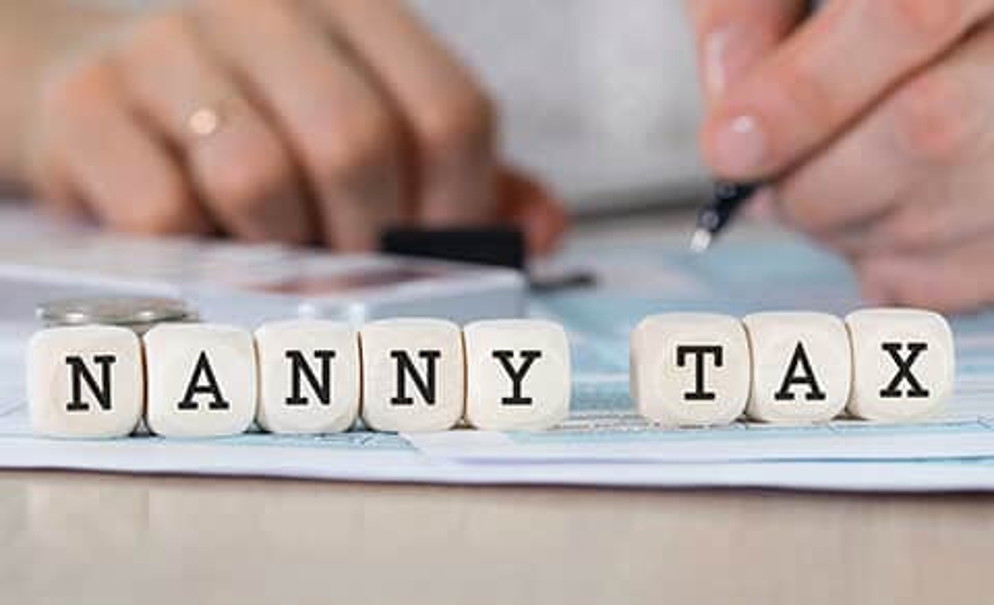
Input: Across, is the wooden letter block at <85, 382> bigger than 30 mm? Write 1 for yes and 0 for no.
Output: 0
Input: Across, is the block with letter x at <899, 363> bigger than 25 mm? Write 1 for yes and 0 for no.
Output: 0
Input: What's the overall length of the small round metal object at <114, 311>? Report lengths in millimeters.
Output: 19 mm
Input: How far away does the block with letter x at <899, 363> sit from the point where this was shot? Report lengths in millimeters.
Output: 287 mm
